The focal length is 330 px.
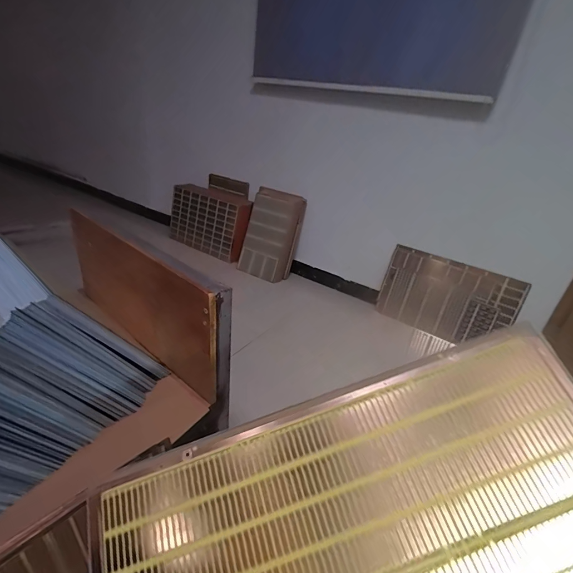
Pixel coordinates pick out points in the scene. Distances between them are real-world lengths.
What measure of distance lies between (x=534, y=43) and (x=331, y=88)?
795mm

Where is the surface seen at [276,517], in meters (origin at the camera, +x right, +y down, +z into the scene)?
(-0.007, 0.174, 0.248)

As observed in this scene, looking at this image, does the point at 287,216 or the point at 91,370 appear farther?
the point at 287,216

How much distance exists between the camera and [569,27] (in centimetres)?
118.6

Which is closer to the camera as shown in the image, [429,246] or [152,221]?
[429,246]

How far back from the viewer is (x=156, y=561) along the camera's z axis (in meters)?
0.24

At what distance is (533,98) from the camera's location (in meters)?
1.32

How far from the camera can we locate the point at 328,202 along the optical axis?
186.5cm

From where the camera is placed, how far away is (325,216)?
1.90 meters

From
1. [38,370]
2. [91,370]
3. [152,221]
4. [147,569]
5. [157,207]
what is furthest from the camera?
[157,207]

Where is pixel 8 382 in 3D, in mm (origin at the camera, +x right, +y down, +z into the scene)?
(-405, 140, 476)

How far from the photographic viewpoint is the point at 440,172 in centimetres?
161.0

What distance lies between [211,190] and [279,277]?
67.7 cm

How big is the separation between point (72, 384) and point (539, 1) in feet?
6.03

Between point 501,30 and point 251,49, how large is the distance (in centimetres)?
107.7

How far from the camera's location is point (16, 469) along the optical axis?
0.53m

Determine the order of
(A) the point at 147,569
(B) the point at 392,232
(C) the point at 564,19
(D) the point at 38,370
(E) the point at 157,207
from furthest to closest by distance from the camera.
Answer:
(E) the point at 157,207, (B) the point at 392,232, (C) the point at 564,19, (D) the point at 38,370, (A) the point at 147,569

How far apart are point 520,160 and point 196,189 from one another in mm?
1656

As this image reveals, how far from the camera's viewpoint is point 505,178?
4.843 feet

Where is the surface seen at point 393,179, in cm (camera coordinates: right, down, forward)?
(56.0, -56.0, 172.1)

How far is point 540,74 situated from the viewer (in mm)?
1278

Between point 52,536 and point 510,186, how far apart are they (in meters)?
1.87

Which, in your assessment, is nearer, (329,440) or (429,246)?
(329,440)
